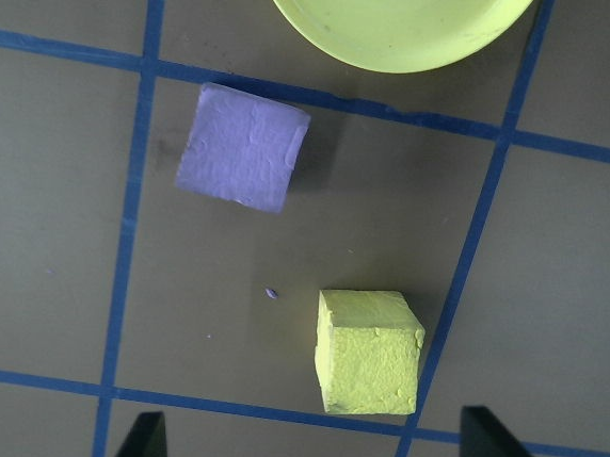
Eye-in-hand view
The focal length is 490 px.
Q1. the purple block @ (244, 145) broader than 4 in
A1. no

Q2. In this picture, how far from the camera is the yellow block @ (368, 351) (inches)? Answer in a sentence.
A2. Measured from the camera, the yellow block @ (368, 351) is 11.9 in away.

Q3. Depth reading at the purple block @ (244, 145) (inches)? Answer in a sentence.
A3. The distance between the camera and the purple block @ (244, 145) comes out to 10.5 in.

